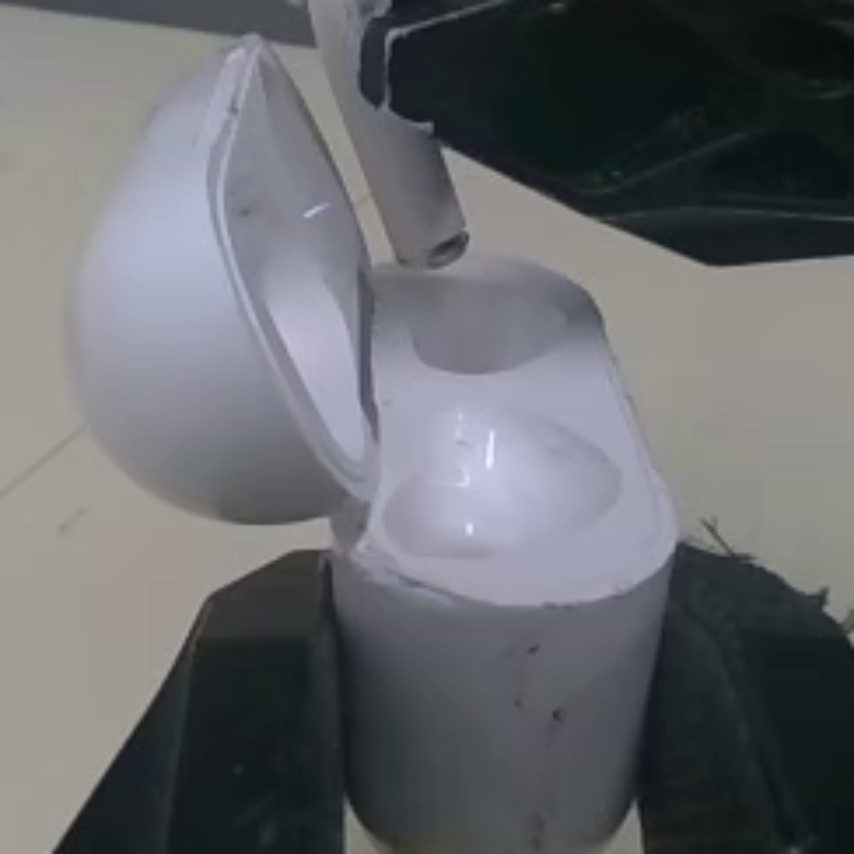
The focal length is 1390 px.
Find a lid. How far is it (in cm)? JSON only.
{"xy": [218, 309], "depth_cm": 7.4}
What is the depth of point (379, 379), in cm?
9.1
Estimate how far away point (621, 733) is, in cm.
8.2
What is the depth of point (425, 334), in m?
0.096
